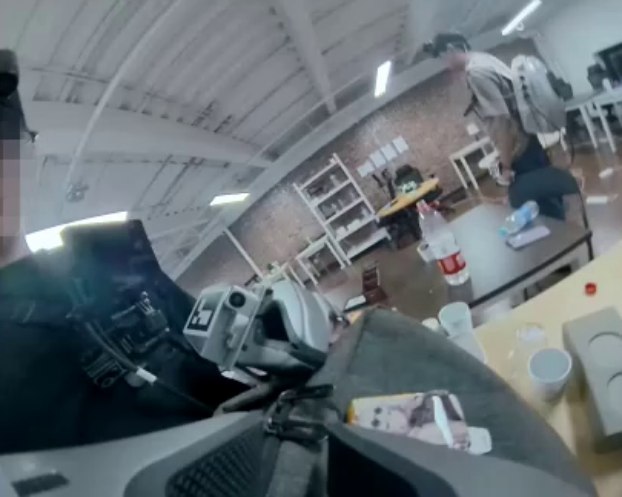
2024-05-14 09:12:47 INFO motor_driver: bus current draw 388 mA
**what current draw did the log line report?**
the log reported a bus current draw of 388 mA.

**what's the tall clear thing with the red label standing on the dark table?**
it's a plastic bottle.

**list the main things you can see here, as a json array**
["bottles", "cups", "tables", "shelving unit", "person with a backpack", "brick wall", "ceiling lights"]

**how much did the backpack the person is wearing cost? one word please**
unknown

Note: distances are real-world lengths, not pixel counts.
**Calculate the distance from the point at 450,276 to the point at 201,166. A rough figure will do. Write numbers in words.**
eleven feet

